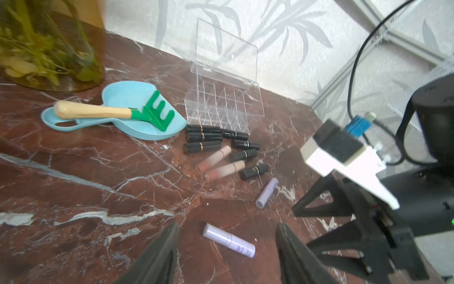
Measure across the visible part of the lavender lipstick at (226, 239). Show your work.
True size: about 8.5 cm
Opposite edges: (204, 228), (254, 253)
Size in the image = sqrt((254 - 204)^2 + (253 - 228)^2) = 56 px
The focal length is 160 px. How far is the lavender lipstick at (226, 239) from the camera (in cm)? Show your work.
Depth = focal length * true size / size in the image = 160 * 8.5 / 56 = 24.3 cm
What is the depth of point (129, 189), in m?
0.227
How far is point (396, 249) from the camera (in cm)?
13.7
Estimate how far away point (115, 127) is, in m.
0.275
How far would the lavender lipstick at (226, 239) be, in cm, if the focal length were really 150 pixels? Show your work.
Depth = focal length * true size / size in the image = 150 * 8.5 / 56 = 22.8 cm
